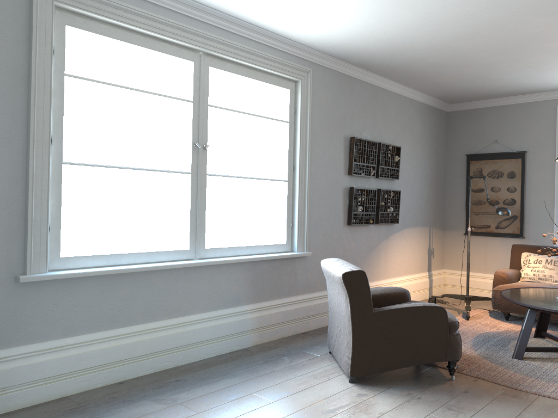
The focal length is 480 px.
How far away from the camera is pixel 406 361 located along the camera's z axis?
11.0 ft

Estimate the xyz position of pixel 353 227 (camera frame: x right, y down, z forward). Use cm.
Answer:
(82, 24, 534)

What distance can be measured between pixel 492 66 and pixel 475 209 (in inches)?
89.3

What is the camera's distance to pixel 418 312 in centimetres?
336

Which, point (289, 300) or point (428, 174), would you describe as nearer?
point (289, 300)

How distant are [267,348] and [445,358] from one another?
147 cm

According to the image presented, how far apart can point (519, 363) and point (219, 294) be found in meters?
2.45

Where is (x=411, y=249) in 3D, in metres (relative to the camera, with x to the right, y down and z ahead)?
(1.74, 0.57, 6.33)

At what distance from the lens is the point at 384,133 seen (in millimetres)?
5784

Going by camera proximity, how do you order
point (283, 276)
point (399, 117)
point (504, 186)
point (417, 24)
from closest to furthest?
point (417, 24) → point (283, 276) → point (399, 117) → point (504, 186)

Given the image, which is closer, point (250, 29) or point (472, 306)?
point (250, 29)

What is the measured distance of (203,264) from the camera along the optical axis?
374 centimetres

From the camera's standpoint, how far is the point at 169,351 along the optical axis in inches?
141

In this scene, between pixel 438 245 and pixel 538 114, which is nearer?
pixel 538 114

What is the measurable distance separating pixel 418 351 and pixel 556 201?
3807 mm

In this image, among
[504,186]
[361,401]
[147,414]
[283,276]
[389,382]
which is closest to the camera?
[147,414]

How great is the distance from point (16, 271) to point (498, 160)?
589 cm

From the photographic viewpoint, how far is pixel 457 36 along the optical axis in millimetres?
4214

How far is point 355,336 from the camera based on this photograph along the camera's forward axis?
3316 millimetres

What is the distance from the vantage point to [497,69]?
204 inches

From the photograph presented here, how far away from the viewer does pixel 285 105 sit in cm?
476

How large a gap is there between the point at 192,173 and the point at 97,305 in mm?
1202

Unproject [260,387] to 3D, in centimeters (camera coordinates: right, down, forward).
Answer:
(-13, 122, 324)
